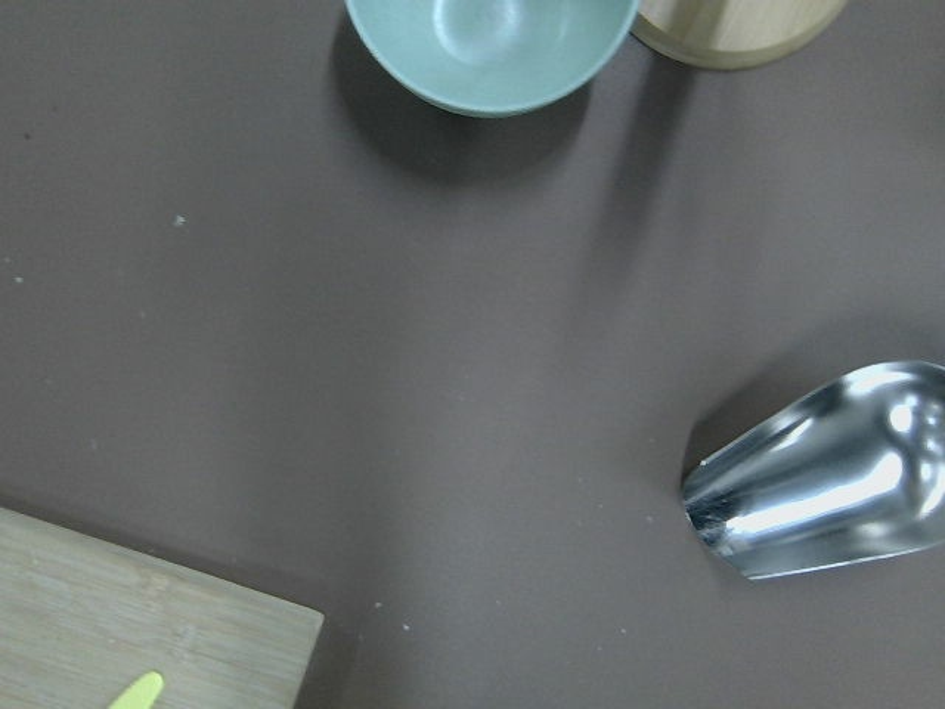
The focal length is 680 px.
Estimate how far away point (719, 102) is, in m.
0.356
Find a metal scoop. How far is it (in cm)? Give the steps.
Pixel: (834, 483)
Opposite edges: (806, 396), (839, 564)
Apparent size = √((839 − 806)² + (564 − 396)²) = 171 px
Physical size ≈ 9.2 cm
Distance from the camera = focal length × physical size ÷ apparent size = 680 × 9.2 ÷ 171 = 36.6 cm
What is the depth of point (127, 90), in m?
0.350
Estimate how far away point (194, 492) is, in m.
0.361
